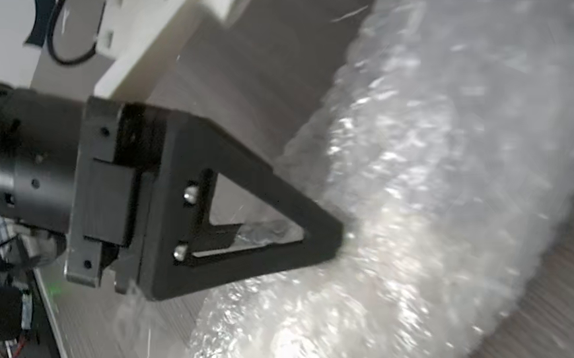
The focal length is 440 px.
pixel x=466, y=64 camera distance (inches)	6.7
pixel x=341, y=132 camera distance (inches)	7.5
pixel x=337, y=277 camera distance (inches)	6.9
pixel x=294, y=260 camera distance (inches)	6.7
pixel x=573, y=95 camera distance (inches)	6.4
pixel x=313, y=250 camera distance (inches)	6.7
